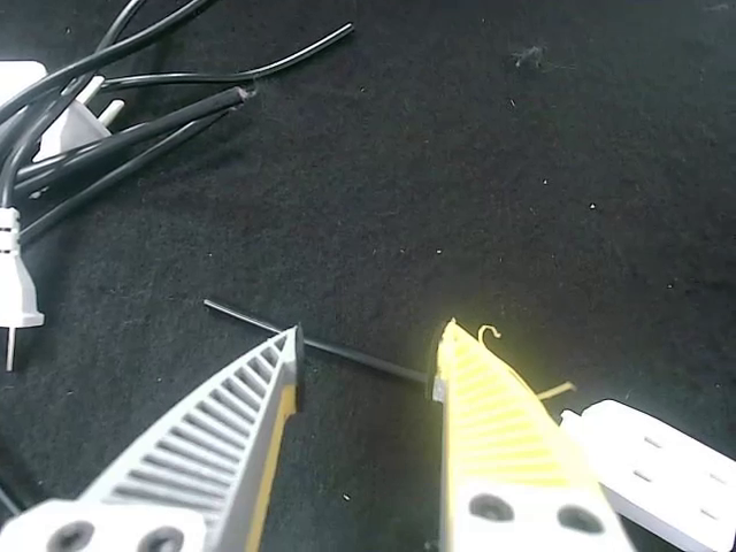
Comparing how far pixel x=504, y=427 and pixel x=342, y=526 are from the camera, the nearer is pixel x=504, y=427.
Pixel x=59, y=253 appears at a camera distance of 19.7 cm.
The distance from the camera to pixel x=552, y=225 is 22.7 cm.
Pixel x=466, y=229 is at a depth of 22.2 cm.
